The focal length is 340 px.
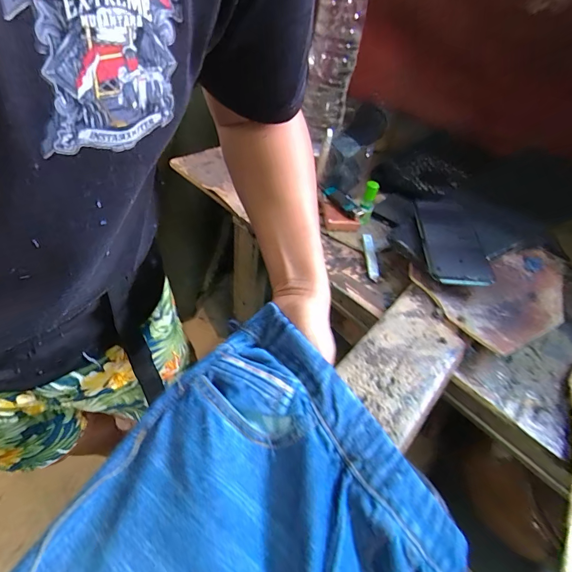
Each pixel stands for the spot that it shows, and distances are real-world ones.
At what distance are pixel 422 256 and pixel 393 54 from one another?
92.6cm

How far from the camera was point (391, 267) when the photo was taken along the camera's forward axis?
1.645ft

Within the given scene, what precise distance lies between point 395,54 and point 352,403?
1.171 meters

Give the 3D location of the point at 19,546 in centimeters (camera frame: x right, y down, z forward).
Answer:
(-72.8, 71.3, 92.5)

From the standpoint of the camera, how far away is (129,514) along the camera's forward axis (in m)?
0.221

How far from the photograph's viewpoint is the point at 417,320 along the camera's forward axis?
0.407 m

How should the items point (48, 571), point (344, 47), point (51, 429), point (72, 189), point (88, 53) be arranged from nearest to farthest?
point (88, 53)
point (72, 189)
point (48, 571)
point (51, 429)
point (344, 47)

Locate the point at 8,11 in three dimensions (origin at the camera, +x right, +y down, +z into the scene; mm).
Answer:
(-104, -103, 126)

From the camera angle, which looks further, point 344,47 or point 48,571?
point 344,47

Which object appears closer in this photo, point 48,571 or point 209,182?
point 48,571

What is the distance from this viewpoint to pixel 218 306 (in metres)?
1.418

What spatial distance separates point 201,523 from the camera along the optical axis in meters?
0.212

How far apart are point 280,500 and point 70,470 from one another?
44.57 inches

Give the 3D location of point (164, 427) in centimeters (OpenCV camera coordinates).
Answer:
(-8.9, 10.3, 24.8)

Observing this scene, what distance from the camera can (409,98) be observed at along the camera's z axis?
3.193 feet

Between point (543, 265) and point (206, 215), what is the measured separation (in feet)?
3.841

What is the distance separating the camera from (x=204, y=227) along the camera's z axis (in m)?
1.403

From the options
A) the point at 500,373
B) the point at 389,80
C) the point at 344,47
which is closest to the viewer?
the point at 500,373

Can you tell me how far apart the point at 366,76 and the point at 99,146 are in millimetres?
1186

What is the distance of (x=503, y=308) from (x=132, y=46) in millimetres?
451

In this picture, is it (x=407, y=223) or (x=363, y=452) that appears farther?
(x=407, y=223)

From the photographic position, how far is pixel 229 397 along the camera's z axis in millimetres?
250

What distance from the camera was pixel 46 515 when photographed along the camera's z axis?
972mm
